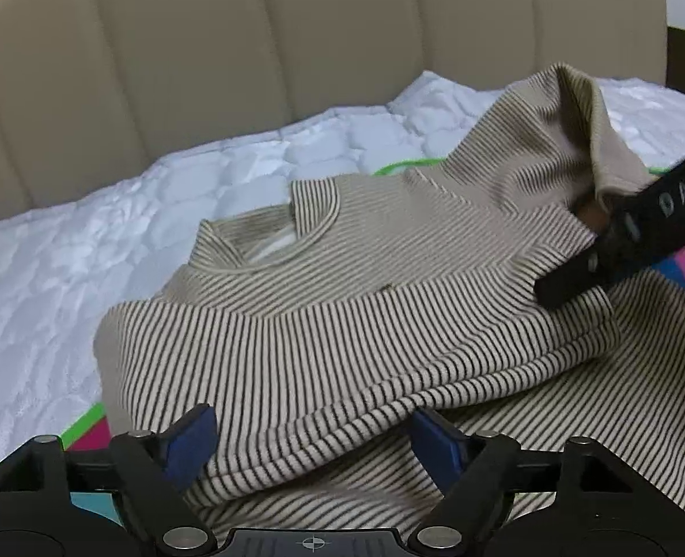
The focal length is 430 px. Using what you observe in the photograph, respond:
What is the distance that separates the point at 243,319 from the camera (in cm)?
20.9

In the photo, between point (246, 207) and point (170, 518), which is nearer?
point (170, 518)

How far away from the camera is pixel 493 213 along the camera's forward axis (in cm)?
29.2

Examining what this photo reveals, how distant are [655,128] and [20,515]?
0.618 meters

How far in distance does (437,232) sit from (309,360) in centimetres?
13.9

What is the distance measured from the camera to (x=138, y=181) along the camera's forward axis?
464 mm

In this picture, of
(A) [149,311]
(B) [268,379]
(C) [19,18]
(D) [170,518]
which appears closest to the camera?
(D) [170,518]

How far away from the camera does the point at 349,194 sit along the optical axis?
301mm

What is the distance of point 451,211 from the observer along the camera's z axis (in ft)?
0.964

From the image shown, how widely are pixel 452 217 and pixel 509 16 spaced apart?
1.306 feet

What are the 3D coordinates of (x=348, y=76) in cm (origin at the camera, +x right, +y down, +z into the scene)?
(1.1, -25.0, 49.2)

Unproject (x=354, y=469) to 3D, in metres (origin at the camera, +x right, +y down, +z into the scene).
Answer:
(0.005, 0.075, 0.157)

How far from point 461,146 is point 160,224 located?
27.9 centimetres

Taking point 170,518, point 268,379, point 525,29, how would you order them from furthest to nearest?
point 525,29, point 268,379, point 170,518

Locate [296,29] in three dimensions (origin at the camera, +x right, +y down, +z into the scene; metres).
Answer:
(-0.048, -0.296, 0.445)

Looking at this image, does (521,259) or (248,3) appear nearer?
(521,259)

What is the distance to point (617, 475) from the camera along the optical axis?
0.223 feet

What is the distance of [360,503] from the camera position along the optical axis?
0.141m

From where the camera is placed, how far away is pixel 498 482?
75 millimetres

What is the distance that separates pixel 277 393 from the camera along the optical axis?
17.0 cm

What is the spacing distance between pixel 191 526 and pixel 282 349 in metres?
0.131

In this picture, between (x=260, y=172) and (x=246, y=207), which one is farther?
(x=260, y=172)

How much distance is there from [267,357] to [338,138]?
329 mm
